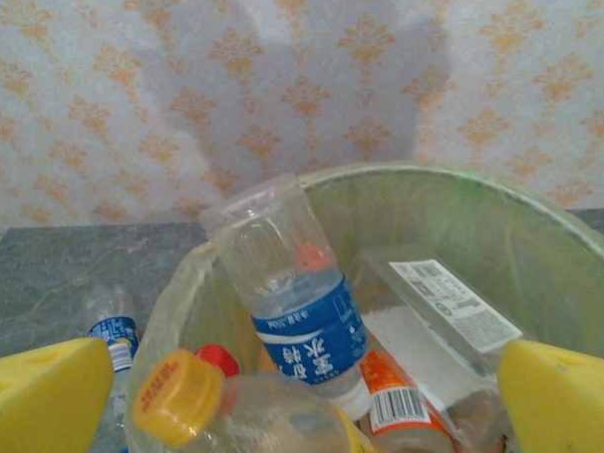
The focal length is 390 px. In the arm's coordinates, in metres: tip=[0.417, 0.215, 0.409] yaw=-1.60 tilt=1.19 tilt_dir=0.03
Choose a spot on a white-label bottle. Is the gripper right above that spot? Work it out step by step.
White-label bottle: pixel (440, 308)
Spot straight below the gripper: (340, 444)
Offset right in the picture ~ 0.067 m
Offset up in the picture ~ 0.088 m
Picture right, in the arm's axes = (cos(yaw), sin(yaw)) = (cos(-1.60), sin(-1.60)) = (-0.029, -1.000)
Picture up, in the arm's axes = (-sin(yaw), cos(yaw)) = (1.000, -0.029)
Move = offset right * picture right + offset up * picture up = 0.067 * (-0.029, -1.000) + 0.088 * (1.000, -0.029) = (0.086, -0.070) m
Target = tip + move = (0.417, 0.215) + (0.086, -0.070) = (0.503, 0.145) m
Distance to move = sqrt(0.086**2 + (-0.070)**2) = 0.111 m
Lined up (within 0.02 m)? 0.111 >= 0.02, so no
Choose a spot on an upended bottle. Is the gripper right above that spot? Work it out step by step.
Upended bottle: pixel (302, 318)
Spot straight below the gripper: (340, 444)
Offset right in the picture ~ -0.018 m
Offset up in the picture ~ 0.065 m
Picture right, in the arm's axes = (cos(yaw), sin(yaw)) = (cos(-1.60), sin(-1.60)) = (-0.029, -1.000)
Picture up, in the arm's axes = (-sin(yaw), cos(yaw)) = (1.000, -0.029)
Move = offset right * picture right + offset up * picture up = -0.018 * (-0.029, -1.000) + 0.065 * (1.000, -0.029) = (0.066, 0.016) m
Target = tip + move = (0.417, 0.215) + (0.066, 0.016) = (0.483, 0.231) m
Distance to move = sqrt(0.066**2 + 0.016**2) = 0.068 m
Lined up (within 0.02 m)? 0.068 >= 0.02, so no
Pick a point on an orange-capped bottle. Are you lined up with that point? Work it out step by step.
Orange-capped bottle: pixel (180, 398)
Spot straight below the gripper: (340, 444)
Offset right in the picture ~ -0.052 m
Offset up in the picture ~ 0.006 m
Picture right, in the arm's axes = (cos(yaw), sin(yaw)) = (cos(-1.60), sin(-1.60)) = (-0.029, -1.000)
Picture up, in the arm's axes = (-sin(yaw), cos(yaw)) = (1.000, -0.029)
Move = offset right * picture right + offset up * picture up = -0.052 * (-0.029, -1.000) + 0.006 * (1.000, -0.029) = (0.008, 0.052) m
Target = tip + move = (0.417, 0.215) + (0.008, 0.052) = (0.425, 0.267) m
Distance to move = sqrt(0.008**2 + 0.052**2) = 0.053 m
Lined up (within 0.02 m)? 0.053 >= 0.02, so no
